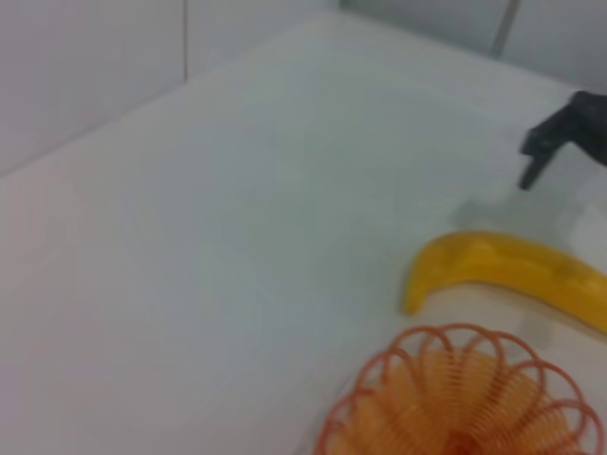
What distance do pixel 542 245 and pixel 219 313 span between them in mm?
262

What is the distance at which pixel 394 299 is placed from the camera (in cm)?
45.2

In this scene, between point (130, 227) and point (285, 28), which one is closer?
point (130, 227)

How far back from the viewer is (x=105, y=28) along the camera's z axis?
0.548 metres

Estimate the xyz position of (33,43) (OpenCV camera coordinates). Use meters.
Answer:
(-0.220, -0.156, 0.487)

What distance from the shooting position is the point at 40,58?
1.638 ft

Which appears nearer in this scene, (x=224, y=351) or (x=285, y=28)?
(x=224, y=351)

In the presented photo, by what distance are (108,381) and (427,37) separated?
30.79 inches

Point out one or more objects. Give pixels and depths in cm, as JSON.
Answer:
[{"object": "basket", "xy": [465, 403], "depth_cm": 35.9}, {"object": "banana", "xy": [503, 270], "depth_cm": 45.8}]

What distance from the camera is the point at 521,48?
2.867 feet

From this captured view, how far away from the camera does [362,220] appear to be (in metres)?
0.527

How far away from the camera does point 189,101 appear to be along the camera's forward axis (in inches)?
26.31

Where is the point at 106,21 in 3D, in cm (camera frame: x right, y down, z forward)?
(-17.8, -19.6, 54.5)

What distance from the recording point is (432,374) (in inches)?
14.55

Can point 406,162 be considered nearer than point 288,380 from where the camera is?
No

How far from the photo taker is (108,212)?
50.0 cm

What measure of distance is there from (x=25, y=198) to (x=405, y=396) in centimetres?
35.9

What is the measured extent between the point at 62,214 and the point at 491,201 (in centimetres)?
39.8
